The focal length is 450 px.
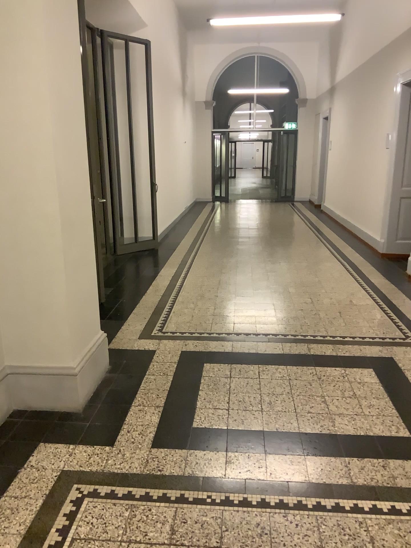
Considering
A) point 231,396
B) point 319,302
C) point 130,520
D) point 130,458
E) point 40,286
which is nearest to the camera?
point 130,520

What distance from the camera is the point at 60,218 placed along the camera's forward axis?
8.32 feet

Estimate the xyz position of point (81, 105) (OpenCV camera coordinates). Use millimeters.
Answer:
(-766, -1014, 2828)

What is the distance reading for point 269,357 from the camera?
3.46 m

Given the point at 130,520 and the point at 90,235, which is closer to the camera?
the point at 130,520

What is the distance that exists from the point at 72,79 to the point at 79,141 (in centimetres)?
35

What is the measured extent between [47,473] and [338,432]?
1.54 meters

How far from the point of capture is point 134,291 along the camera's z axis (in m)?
4.95

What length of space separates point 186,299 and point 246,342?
3.83 feet

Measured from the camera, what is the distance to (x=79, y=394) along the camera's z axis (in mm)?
2779

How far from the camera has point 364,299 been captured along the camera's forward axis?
4.67 m

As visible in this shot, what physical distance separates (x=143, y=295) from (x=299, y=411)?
8.22ft

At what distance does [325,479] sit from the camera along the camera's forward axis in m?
2.16

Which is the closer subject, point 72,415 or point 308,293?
point 72,415

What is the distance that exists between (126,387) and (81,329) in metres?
0.49

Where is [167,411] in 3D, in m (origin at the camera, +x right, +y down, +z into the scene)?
(-0.23, 0.86, 2.75)

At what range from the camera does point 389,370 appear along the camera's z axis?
126 inches

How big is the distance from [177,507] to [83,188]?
73.5 inches

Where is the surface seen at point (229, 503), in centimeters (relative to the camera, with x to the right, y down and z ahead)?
(11, 104, 201)

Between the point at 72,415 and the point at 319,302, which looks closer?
the point at 72,415

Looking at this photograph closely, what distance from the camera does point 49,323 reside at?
8.79 feet

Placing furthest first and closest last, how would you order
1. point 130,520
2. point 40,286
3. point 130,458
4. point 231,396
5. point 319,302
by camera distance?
point 319,302 > point 231,396 > point 40,286 > point 130,458 > point 130,520

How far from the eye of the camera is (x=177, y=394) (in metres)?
2.95
